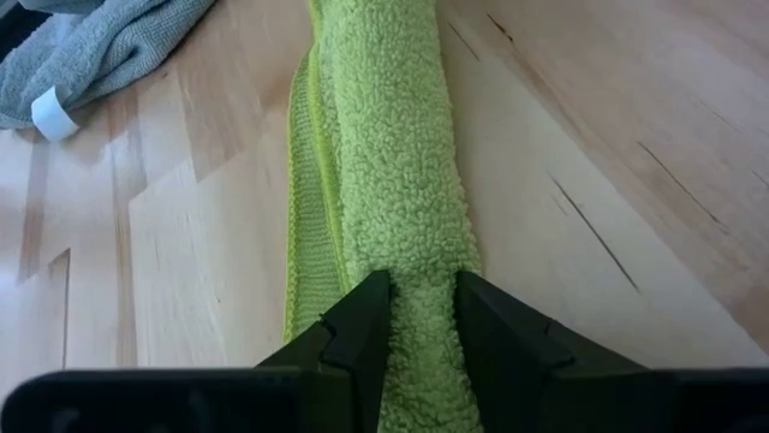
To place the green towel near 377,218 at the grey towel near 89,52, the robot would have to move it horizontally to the left in the image.
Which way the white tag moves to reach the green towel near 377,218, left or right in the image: right.
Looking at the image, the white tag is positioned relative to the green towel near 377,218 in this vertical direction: up.
